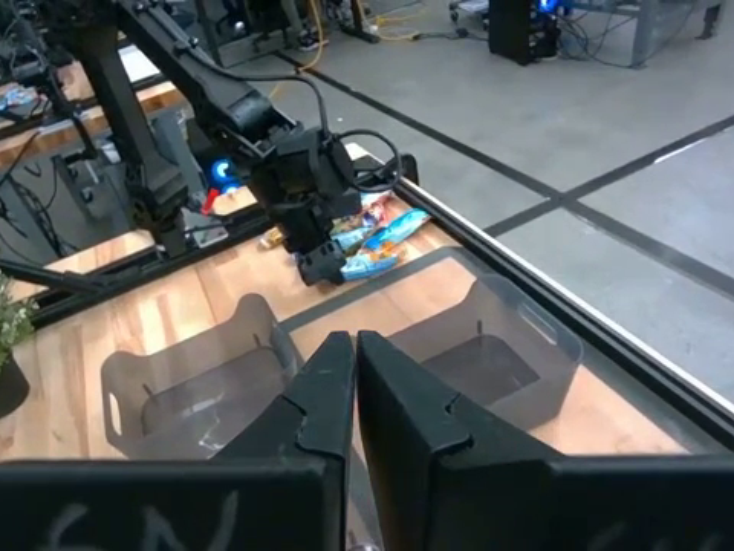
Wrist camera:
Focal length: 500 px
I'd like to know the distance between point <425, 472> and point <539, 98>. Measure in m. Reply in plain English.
It's about 3.29 m.
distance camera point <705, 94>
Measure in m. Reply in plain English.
2.74 m.
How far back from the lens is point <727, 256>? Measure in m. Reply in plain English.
Roughly 1.82 m from the viewpoint.
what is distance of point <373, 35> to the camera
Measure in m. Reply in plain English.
Its depth is about 4.52 m.
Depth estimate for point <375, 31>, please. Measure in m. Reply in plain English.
Approximately 4.68 m.
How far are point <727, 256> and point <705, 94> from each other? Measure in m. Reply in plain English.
Looks like 1.36 m.
